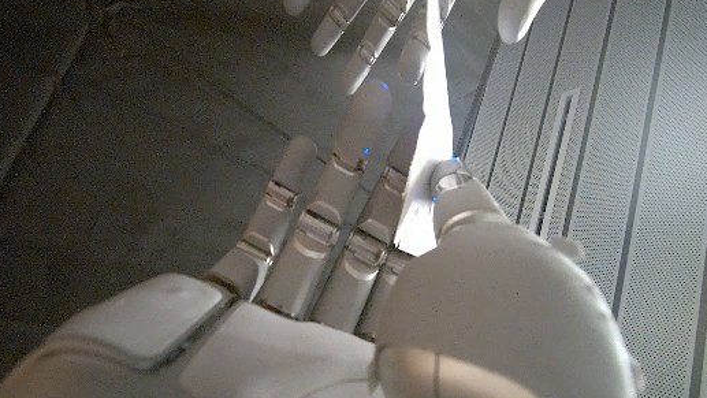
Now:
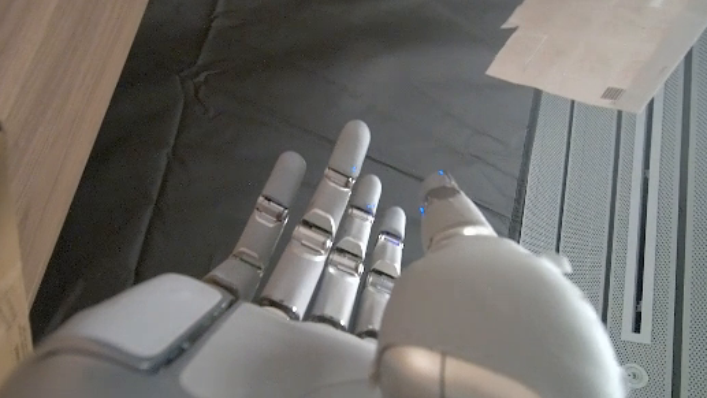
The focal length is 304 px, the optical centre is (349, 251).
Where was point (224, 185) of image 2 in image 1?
[128, 137]
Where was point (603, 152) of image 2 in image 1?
[514, 189]
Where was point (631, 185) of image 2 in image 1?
[528, 222]
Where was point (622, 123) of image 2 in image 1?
[532, 168]
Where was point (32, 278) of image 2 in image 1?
out of view
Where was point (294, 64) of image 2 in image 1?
[233, 26]
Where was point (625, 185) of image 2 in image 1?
[525, 221]
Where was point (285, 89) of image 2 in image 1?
[218, 50]
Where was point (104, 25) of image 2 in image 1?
out of view
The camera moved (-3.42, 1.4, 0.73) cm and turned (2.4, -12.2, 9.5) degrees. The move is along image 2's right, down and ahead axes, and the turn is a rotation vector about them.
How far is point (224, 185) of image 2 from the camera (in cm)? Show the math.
Match in image 1: (128, 137)
Lens distortion: small, but non-square pixels can throw off triangulation
Estimated depth ~ 48.7 cm
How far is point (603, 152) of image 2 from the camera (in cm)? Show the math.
Match in image 1: (514, 189)
Lens distortion: small, but non-square pixels can throw off triangulation
Estimated depth ~ 131.2 cm
